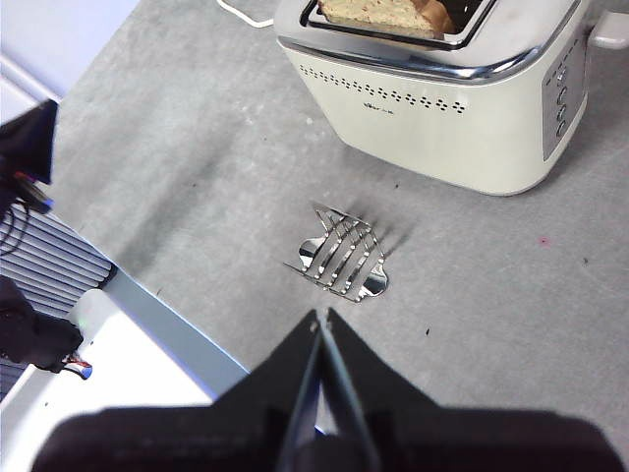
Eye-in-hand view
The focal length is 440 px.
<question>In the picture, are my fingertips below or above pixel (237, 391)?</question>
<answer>above</answer>
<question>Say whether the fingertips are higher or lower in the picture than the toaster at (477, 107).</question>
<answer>lower</answer>
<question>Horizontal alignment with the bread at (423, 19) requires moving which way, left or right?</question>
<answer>right</answer>
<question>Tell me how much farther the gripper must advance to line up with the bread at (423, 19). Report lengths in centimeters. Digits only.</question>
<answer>23.8</answer>
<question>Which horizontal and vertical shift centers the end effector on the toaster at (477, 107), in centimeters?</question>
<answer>right by 10.8; up by 4.2</answer>
